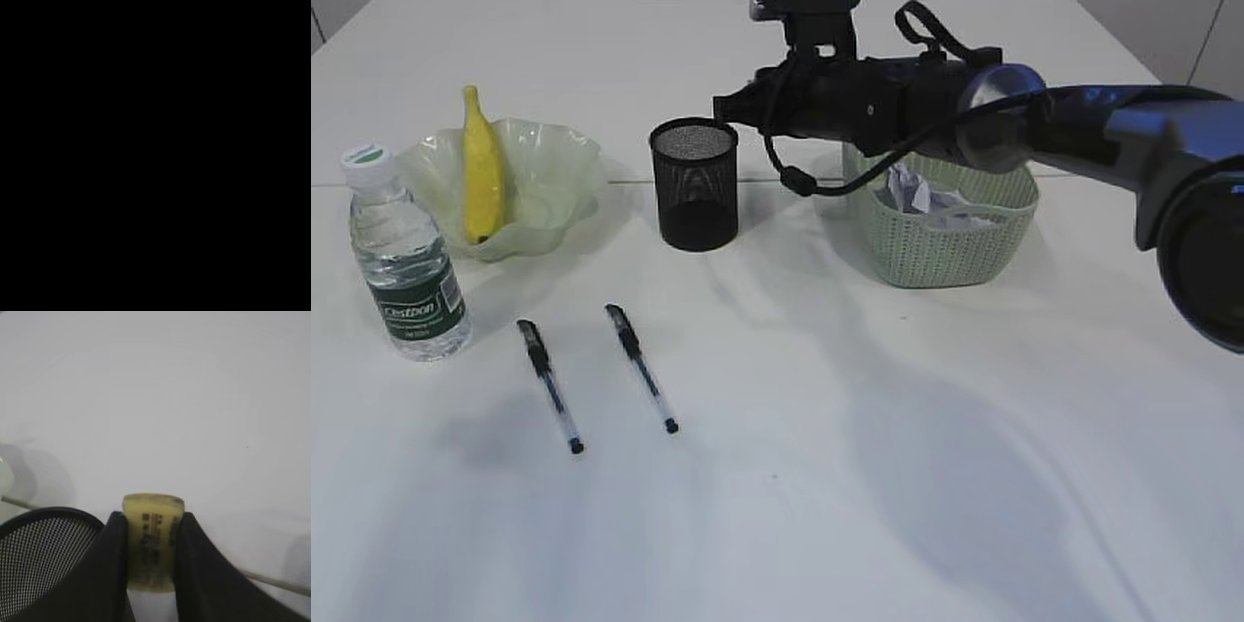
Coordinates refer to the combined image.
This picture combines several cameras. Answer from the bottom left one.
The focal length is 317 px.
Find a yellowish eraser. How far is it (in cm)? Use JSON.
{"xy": [151, 538], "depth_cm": 10.6}
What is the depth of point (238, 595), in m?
0.068
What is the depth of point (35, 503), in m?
0.328
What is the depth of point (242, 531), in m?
0.275
